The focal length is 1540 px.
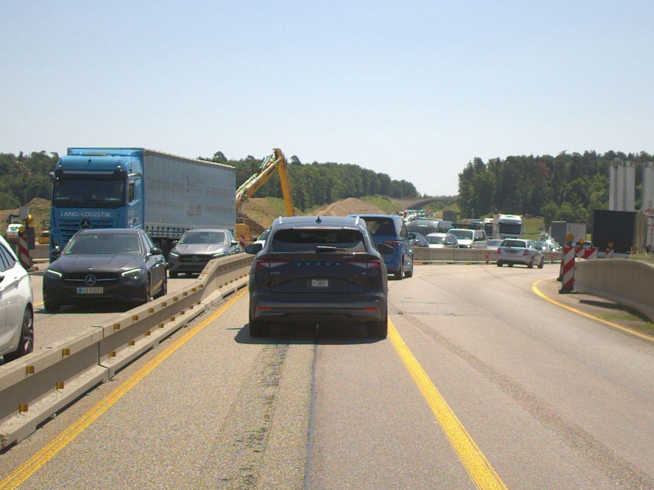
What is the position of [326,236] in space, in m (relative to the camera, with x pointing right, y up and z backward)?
(-0.01, 0.10, -18.98)

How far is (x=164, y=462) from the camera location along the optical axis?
9746 millimetres

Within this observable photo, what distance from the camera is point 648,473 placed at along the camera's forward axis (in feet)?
31.3

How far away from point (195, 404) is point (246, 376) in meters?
2.30

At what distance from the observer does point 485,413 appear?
12.3 meters

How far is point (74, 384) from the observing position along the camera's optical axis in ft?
40.2

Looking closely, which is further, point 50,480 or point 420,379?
point 420,379

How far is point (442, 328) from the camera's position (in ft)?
73.5

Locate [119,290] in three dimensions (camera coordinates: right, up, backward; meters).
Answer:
(-3.60, -0.79, -26.60)

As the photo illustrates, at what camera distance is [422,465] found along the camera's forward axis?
9.57 m

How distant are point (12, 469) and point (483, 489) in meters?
2.92

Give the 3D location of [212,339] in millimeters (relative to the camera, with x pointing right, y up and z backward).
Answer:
(-1468, -1209, -19731)

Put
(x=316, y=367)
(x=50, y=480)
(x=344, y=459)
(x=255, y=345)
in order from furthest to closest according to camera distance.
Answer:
1. (x=255, y=345)
2. (x=316, y=367)
3. (x=344, y=459)
4. (x=50, y=480)

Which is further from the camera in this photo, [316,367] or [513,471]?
[316,367]

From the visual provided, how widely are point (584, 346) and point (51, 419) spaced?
1030 centimetres

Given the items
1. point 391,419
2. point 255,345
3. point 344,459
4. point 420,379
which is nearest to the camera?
point 344,459

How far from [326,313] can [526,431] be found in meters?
7.50

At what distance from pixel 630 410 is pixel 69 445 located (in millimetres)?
4883

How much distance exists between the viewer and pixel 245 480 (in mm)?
9162

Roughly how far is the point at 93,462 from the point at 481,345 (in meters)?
10.3

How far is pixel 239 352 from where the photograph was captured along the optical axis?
59.1 feet

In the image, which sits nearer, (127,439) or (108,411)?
(127,439)

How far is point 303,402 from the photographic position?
42.3ft
